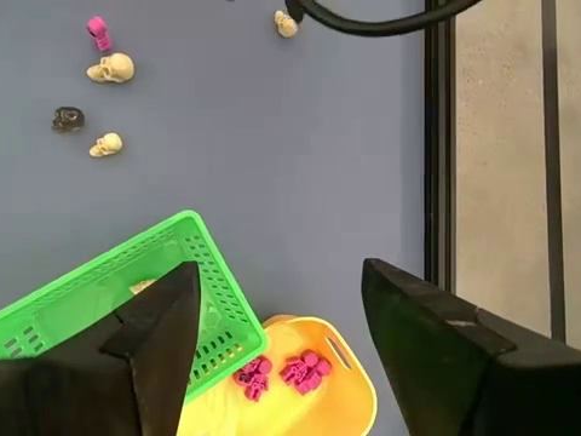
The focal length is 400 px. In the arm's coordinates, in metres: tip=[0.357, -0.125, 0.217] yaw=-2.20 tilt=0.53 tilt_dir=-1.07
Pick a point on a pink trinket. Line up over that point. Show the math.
Pink trinket: pixel (97, 26)
Where the gripper would land: (191, 267)
Offset right in the image ≈ -0.074 m
Offset up in the image ≈ 0.171 m
Image right, in the arm's axes = (cos(yaw), sin(yaw)) = (cos(-2.20), sin(-2.20)) = (-0.589, -0.808)
Image up, in the arm's axes = (-sin(yaw), cos(yaw)) = (0.808, -0.589)
Move = offset right × image right + offset up × image up = -0.074 × (-0.589, -0.808) + 0.171 × (0.808, -0.589) = (0.182, -0.041) m
Goal = tip + move = (0.357, -0.125) + (0.182, -0.041) = (0.539, -0.166) m
Length of the move = √(0.182² + (-0.041)²) = 0.187 m
Lined up before moving (within 0.02 m)? 0.187 ≥ 0.02, so no
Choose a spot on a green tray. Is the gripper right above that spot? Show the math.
Green tray: pixel (30, 326)
Where the gripper would land: (191, 267)
Offset right in the image ≈ -0.114 m
Offset up in the image ≈ -0.040 m
Image right, in the arm's axes = (cos(yaw), sin(yaw)) = (cos(-2.20), sin(-2.20)) = (-0.589, -0.808)
Image up, in the arm's axes = (-sin(yaw), cos(yaw)) = (0.808, -0.589)
Move = offset right × image right + offset up × image up = -0.114 × (-0.589, -0.808) + (-0.040) × (0.808, -0.589) = (0.035, 0.116) m
Goal = tip + move = (0.357, -0.125) + (0.035, 0.116) = (0.392, -0.009) m
Length of the move = √(0.035² + 0.116²) = 0.121 m
Lined up (within 0.02 m)? 0.121 ≥ 0.02, so no
